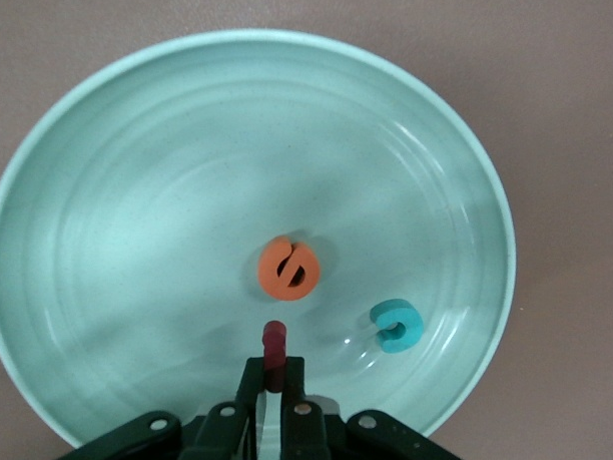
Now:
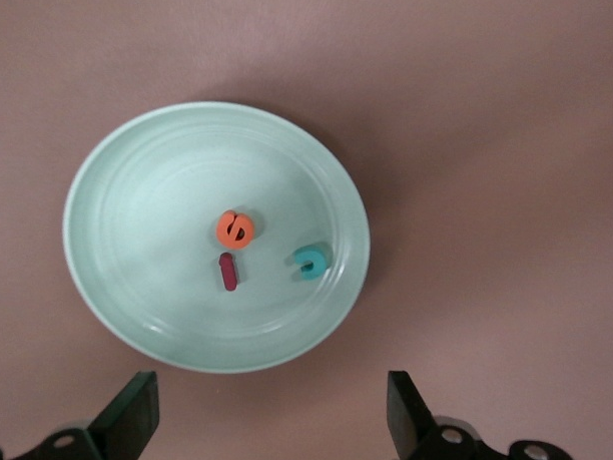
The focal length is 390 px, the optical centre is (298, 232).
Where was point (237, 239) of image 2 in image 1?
[293, 284]
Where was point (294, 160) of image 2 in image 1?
[400, 155]
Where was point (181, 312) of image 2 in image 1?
[190, 401]
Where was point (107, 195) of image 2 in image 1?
[75, 205]
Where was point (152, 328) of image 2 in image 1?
hidden
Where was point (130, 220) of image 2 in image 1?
[114, 250]
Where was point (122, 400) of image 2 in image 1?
on the gripper
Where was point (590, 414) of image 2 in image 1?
out of view
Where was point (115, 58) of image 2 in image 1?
out of view
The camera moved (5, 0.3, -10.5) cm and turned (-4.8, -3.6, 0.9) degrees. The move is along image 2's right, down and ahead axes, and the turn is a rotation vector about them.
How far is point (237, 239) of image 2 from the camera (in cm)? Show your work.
Match in image 1: (293, 284)
Lens distortion: small
Without the rotation = (293, 284) rotated by (4.8, 3.6, -0.9) degrees = (318, 251)
Parallax in x = 318 − 237 = 81 px
Pixels from centre = 318 − 298 = 20 px
Depth = (focal length × move right − pixels from centre × move ahead) ÷ parallax = (390 × 5 − 20 × (-10.5)) ÷ 81 = (1950 − (-210)) ÷ 81 = 2160 ÷ 81 = 26.7 cm
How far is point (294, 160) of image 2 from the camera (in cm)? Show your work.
Match in image 1: (400, 155)
Lens distortion: small
Without the rotation = (400, 155) rotated by (4.8, 3.6, -0.9) degrees = (428, 117)
Parallax in x = 428 − 294 = 134 px
Pixels from centre = 428 − 298 = 130 px
Depth = (focal length × move right − pixels from centre × move ahead) ÷ parallax = (390 × 5 − 130 × (-10.5)) ÷ 134 = (1950 − (-1365)) ÷ 134 = 3315 ÷ 134 = 24.7 cm
